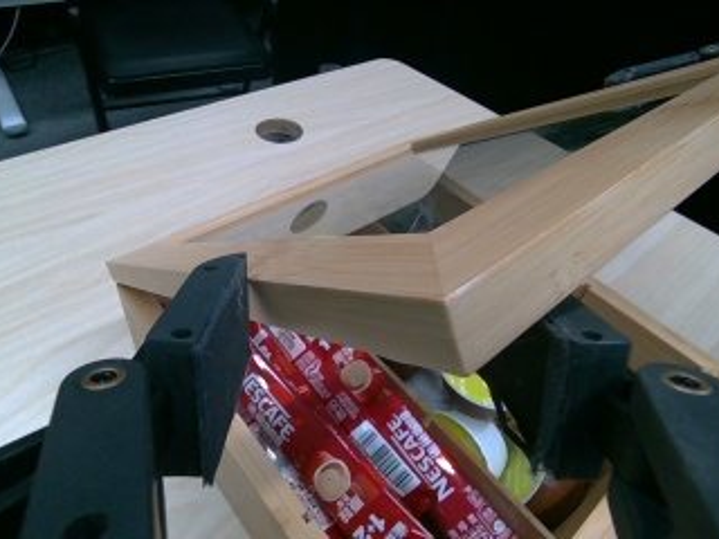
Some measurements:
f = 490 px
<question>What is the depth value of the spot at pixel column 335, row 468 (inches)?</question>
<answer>7.7 in</answer>
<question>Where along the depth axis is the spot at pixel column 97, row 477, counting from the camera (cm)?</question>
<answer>4.9 cm</answer>
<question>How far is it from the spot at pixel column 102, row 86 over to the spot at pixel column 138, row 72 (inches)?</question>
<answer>3.3 in</answer>
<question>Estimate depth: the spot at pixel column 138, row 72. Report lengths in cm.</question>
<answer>102.9 cm</answer>
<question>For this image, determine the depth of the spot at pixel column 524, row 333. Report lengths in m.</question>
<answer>0.086 m</answer>
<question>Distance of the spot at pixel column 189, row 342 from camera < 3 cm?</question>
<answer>no</answer>
